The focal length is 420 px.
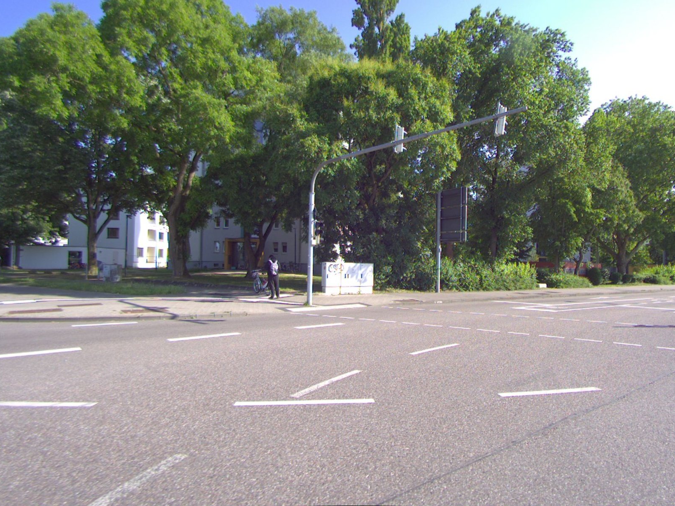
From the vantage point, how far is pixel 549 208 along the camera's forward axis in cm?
3292

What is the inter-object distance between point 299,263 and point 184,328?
3514 cm

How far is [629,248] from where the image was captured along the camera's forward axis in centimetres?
4561

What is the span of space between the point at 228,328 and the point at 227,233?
4012cm

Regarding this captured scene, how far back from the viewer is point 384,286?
2135cm

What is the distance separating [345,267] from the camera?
19842mm

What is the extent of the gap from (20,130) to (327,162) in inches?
927

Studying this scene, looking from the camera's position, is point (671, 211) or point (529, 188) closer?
point (529, 188)

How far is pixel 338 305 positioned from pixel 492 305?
5745 mm

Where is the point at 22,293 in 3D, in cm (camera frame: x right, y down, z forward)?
(-1274, 158, 1752)

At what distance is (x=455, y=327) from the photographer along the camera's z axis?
9.66 m

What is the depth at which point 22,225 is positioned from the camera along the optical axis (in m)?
46.0

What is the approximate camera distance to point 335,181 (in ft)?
58.7

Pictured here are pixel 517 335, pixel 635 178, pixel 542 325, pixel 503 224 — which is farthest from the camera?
pixel 635 178

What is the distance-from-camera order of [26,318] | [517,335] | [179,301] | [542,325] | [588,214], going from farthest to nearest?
[588,214]
[179,301]
[26,318]
[542,325]
[517,335]

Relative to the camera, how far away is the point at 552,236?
33230 mm

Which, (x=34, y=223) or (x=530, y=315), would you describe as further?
(x=34, y=223)

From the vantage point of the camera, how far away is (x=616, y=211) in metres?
34.8

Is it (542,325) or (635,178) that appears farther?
(635,178)

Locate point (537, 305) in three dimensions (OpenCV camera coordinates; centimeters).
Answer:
(740, 188, 1501)

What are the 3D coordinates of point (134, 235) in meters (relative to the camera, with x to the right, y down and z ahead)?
(-32.49, -2.67, 68.47)

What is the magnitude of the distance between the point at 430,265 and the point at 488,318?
1232 centimetres

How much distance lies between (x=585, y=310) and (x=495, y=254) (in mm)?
16527
